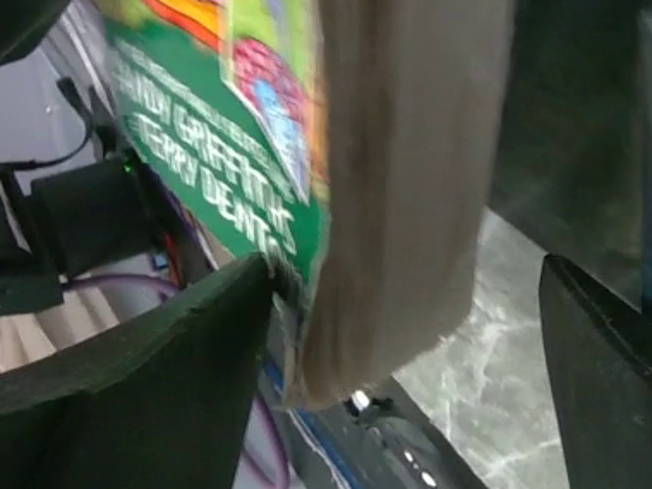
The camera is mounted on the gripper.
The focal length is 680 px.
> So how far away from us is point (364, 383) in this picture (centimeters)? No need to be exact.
around 13 centimeters
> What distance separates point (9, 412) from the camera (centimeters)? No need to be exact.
around 7 centimeters
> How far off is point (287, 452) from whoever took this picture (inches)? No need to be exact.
around 15 inches
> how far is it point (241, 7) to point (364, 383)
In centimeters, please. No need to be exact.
around 7 centimeters
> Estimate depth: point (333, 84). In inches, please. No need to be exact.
around 4 inches
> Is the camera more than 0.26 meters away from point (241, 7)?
no
